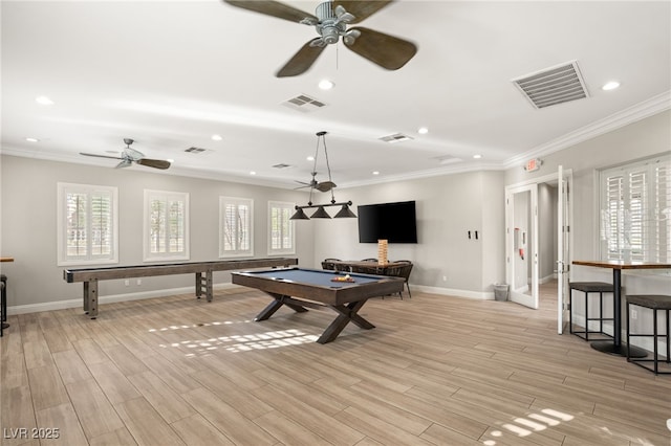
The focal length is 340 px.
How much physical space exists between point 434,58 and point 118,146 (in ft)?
17.0

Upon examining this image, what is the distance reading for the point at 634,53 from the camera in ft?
9.16

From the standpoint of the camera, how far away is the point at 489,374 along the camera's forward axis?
3223 millimetres

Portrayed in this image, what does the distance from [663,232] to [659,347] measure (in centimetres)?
125

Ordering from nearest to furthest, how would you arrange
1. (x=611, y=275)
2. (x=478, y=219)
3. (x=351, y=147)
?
(x=611, y=275), (x=351, y=147), (x=478, y=219)

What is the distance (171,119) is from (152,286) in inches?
168

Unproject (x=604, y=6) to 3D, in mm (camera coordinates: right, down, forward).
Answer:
(1764, -1420, 2221)

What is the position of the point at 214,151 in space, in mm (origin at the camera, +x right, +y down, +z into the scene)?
(-2148, -1274, 6004)

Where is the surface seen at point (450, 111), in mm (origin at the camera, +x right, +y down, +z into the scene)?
(1402, -1363, 4133)

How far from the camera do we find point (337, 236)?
9.84m

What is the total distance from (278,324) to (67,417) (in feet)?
9.36

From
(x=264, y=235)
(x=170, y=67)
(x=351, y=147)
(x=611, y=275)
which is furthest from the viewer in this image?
(x=264, y=235)

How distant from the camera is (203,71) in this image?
3.10m

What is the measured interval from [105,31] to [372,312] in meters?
5.00

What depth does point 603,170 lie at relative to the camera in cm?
452

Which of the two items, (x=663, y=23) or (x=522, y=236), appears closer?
(x=663, y=23)

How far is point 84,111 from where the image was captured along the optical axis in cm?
407

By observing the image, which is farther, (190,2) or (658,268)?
(658,268)

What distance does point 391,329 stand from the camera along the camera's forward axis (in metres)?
4.77

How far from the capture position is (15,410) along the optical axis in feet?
8.42

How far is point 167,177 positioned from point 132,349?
177 inches

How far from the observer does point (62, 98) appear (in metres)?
3.71
